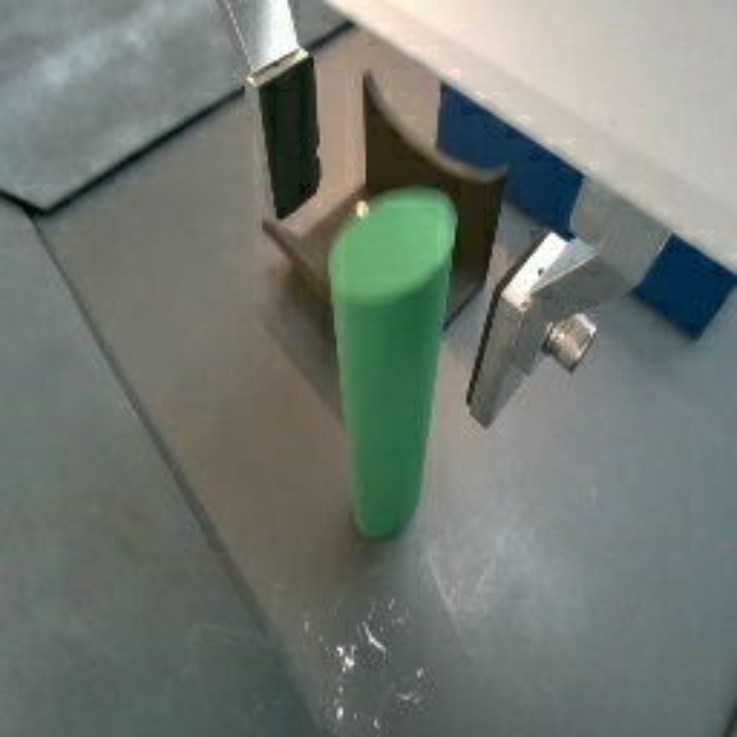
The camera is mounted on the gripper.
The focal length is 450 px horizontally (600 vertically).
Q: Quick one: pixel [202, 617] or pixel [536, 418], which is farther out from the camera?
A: pixel [536, 418]
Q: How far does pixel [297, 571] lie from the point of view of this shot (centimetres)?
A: 24.4
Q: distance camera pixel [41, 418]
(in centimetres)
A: 23.7
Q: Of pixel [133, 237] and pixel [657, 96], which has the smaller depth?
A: pixel [657, 96]
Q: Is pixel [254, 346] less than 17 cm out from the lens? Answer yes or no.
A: no
